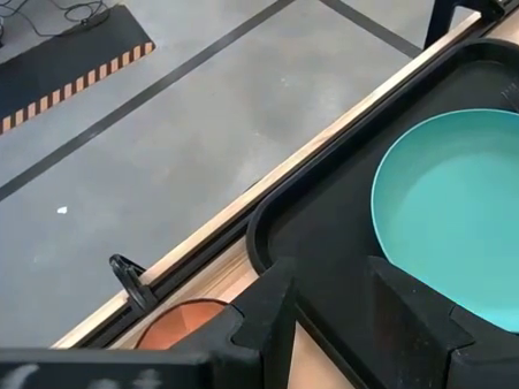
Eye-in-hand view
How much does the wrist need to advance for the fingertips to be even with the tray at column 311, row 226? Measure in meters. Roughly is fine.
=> The tray: 0.31 m.
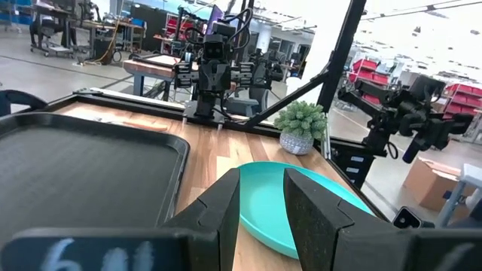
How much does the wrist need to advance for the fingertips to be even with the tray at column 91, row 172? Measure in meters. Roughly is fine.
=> The tray at column 91, row 172: 0.26 m.
